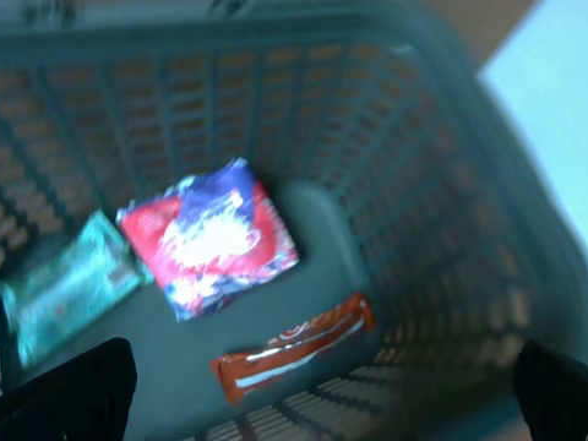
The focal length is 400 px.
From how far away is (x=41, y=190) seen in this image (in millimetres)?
344

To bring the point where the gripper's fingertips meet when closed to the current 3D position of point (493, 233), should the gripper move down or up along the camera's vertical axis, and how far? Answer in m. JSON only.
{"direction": "up", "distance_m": 0.025}

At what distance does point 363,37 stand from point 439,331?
24.5cm

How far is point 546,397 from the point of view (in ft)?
0.258

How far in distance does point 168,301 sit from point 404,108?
0.968ft

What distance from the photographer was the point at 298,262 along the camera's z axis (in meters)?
0.452

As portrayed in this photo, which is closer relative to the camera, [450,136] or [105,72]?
[105,72]

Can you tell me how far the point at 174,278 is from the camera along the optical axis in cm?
37.3

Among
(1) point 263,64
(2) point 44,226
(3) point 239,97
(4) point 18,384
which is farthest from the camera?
(2) point 44,226

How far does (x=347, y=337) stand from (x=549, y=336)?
219 millimetres

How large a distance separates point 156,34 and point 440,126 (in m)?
0.204

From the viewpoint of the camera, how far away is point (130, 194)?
15.49 inches

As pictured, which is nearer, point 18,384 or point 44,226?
point 18,384

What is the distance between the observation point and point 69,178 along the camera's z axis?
1.124 ft

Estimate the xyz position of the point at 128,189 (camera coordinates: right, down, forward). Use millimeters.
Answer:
(-155, -29, 385)

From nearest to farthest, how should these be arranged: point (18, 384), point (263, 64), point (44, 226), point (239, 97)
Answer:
point (263, 64) < point (239, 97) < point (18, 384) < point (44, 226)

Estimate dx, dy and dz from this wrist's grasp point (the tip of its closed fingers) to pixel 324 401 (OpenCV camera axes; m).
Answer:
(0.020, 0.119, 0.239)

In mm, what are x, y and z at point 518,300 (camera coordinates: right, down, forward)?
(150, 54, 254)

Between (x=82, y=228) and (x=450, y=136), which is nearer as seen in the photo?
(x=450, y=136)

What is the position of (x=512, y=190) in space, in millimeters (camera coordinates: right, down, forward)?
(148, -20, 258)

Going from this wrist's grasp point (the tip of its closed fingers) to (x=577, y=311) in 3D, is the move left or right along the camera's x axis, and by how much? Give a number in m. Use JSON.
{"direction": "right", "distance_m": 0.160}

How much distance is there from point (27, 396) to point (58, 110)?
24.7cm

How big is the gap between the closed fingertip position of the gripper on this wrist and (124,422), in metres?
0.048

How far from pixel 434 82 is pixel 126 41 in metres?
0.207

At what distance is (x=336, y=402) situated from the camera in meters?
0.317

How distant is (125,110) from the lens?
0.940 feet

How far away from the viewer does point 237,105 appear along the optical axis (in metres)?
0.323
